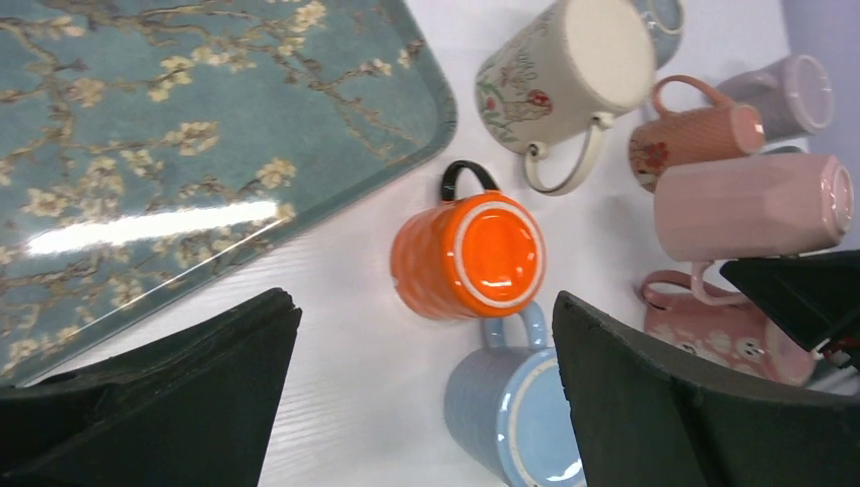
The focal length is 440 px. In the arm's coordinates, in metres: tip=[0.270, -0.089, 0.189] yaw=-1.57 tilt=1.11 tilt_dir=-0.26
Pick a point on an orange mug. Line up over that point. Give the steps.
Orange mug: at (467, 251)
Where the gripper would land: (314, 306)
Error right in the image ≈ 0.076 m
Error up in the image ≈ 0.035 m
Image right, in the arm's axes = (cos(yaw), sin(yaw)) = (cos(-1.57), sin(-1.57)) = (0.001, -1.000)
Image up, in the arm's axes = (-sin(yaw), cos(yaw)) = (1.000, 0.001)
Move = error right * image right + error up * image up = 0.076 * (0.001, -1.000) + 0.035 * (1.000, 0.001) = (0.035, -0.076) m
Target = tip + move = (0.270, -0.089) + (0.035, -0.076) = (0.305, -0.165) m
Distance to move = sqrt(0.035^2 + (-0.076)^2) = 0.084 m
Lined up already (within 0.02 m)? 0.084 >= 0.02, so no
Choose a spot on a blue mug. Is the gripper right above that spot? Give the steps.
Blue mug: at (506, 403)
Where the gripper would land: (314, 306)
Error right in the image ≈ 0.108 m
Error up in the image ≈ -0.060 m
Image right, in the arm's axes = (cos(yaw), sin(yaw)) = (cos(-1.57), sin(-1.57)) = (0.001, -1.000)
Image up, in the arm's axes = (-sin(yaw), cos(yaw)) = (1.000, 0.001)
Move = error right * image right + error up * image up = 0.108 * (0.001, -1.000) + (-0.060) * (1.000, 0.001) = (-0.060, -0.108) m
Target = tip + move = (0.270, -0.089) + (-0.060, -0.108) = (0.210, -0.197) m
Distance to move = sqrt((-0.060)^2 + (-0.108)^2) = 0.124 m
Lined up (within 0.02 m)? 0.124 >= 0.02, so no
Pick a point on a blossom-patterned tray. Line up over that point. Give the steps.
Blossom-patterned tray: at (210, 117)
Where the gripper would land: (314, 306)
Error right in the image ≈ -0.077 m
Error up in the image ≈ 0.122 m
Image right, in the arm's axes = (cos(yaw), sin(yaw)) = (cos(-1.57), sin(-1.57)) = (0.001, -1.000)
Image up, in the arm's axes = (-sin(yaw), cos(yaw)) = (1.000, 0.001)
Move = error right * image right + error up * image up = -0.077 * (0.001, -1.000) + 0.122 * (1.000, 0.001) = (0.122, 0.077) m
Target = tip + move = (0.270, -0.089) + (0.122, 0.077) = (0.392, -0.012) m
Distance to move = sqrt(0.122^2 + 0.077^2) = 0.144 m
Lined up already (within 0.02 m)? 0.144 >= 0.02, so no
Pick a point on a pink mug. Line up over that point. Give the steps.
Pink mug: at (726, 334)
Where the gripper would land: (314, 306)
Error right in the image ≈ 0.345 m
Error up in the image ≈ -0.019 m
Image right, in the arm's axes = (cos(yaw), sin(yaw)) = (cos(-1.57), sin(-1.57)) = (0.001, -1.000)
Image up, in the arm's axes = (-sin(yaw), cos(yaw)) = (1.000, 0.001)
Move = error right * image right + error up * image up = 0.345 * (0.001, -1.000) + (-0.019) * (1.000, 0.001) = (-0.019, -0.345) m
Target = tip + move = (0.270, -0.089) + (-0.019, -0.345) = (0.251, -0.434) m
Distance to move = sqrt((-0.019)^2 + (-0.345)^2) = 0.346 m
Lined up already (within 0.02 m)? 0.346 >= 0.02, so no
